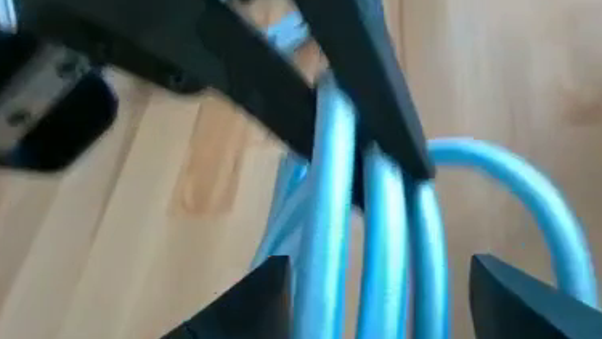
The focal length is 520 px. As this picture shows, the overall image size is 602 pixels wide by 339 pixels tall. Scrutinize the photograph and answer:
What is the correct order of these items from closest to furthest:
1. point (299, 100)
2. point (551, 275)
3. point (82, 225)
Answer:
point (299, 100) < point (551, 275) < point (82, 225)

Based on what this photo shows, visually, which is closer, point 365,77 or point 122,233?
point 365,77

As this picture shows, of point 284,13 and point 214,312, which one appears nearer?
point 214,312

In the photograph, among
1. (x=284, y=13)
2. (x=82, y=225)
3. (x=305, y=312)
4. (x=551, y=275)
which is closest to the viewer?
(x=305, y=312)

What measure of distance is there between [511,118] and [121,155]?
0.816ft

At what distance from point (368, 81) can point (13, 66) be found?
9.3 centimetres

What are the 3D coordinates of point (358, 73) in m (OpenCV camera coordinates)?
(0.010, -0.017, 0.092)

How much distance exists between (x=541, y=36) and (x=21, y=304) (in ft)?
1.116

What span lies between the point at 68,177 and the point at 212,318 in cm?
31.9

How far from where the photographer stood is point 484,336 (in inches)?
4.00

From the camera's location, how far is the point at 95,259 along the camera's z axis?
12.00 inches

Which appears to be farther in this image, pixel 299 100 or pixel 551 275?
pixel 551 275

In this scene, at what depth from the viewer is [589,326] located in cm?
7.1

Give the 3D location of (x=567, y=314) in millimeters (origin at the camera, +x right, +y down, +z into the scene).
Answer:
(41, 22, 75)

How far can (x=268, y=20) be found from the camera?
40.7 cm

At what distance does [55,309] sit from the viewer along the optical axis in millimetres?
290

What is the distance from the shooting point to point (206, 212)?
302 mm

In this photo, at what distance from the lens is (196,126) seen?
35.6 centimetres

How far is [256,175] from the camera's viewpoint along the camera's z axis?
309 mm

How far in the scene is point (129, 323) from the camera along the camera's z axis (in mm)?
268

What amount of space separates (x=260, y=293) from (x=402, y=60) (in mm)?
274

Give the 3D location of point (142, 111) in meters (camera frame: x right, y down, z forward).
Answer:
(-0.113, -0.041, 0.385)

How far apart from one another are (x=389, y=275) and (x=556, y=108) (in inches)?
9.09
